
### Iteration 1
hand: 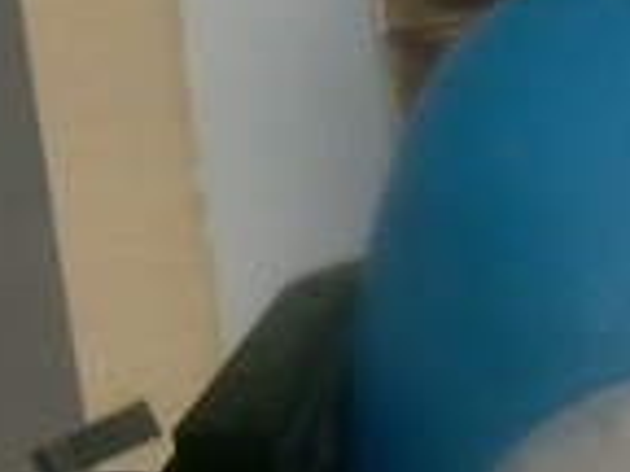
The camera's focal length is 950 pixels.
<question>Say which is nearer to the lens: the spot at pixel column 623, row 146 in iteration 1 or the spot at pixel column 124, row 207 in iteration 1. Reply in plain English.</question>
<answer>Going with the spot at pixel column 623, row 146 in iteration 1.</answer>

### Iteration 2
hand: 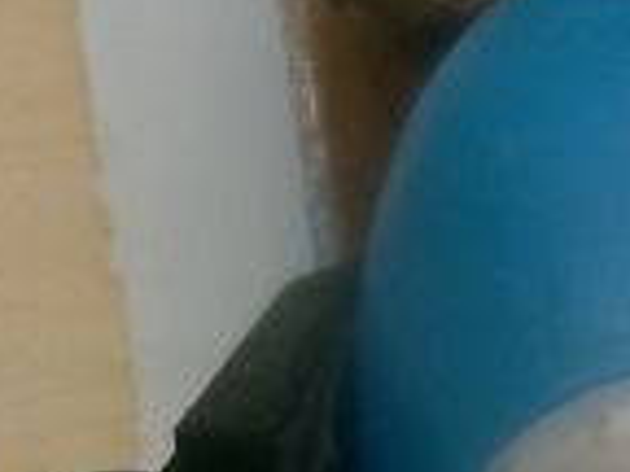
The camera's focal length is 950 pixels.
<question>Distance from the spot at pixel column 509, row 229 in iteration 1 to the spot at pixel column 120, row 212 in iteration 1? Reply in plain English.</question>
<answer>Around 45.3 centimetres.</answer>
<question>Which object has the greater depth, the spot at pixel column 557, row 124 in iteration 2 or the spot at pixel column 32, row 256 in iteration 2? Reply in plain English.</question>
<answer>The spot at pixel column 32, row 256 in iteration 2 is the farther one.</answer>
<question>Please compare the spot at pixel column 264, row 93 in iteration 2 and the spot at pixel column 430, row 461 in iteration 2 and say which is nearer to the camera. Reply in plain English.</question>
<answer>Looks like the spot at pixel column 430, row 461 in iteration 2.</answer>
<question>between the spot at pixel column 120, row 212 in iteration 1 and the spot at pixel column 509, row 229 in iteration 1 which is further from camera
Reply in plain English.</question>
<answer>My answer is the spot at pixel column 120, row 212 in iteration 1.</answer>
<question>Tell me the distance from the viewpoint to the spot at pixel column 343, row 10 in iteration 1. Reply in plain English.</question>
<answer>I'd estimate 46.5 centimetres.</answer>
